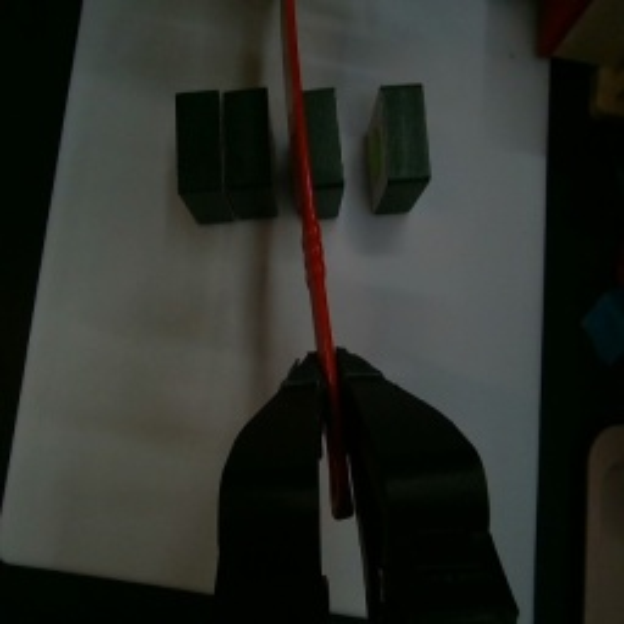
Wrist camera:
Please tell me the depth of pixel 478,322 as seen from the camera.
20.8 cm.

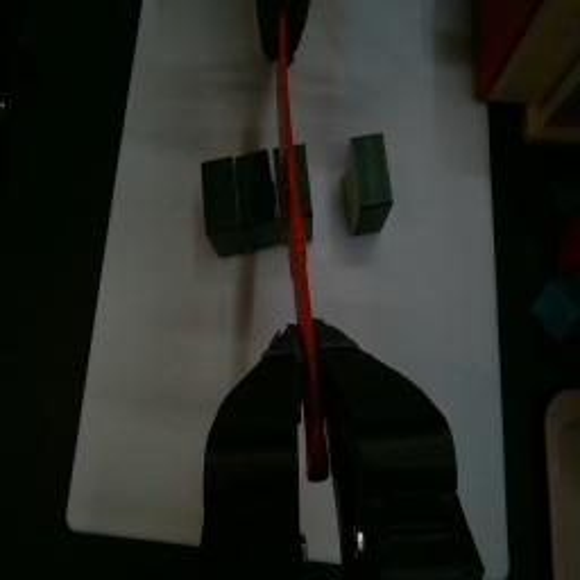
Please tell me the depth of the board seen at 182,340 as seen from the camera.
24.1 cm.

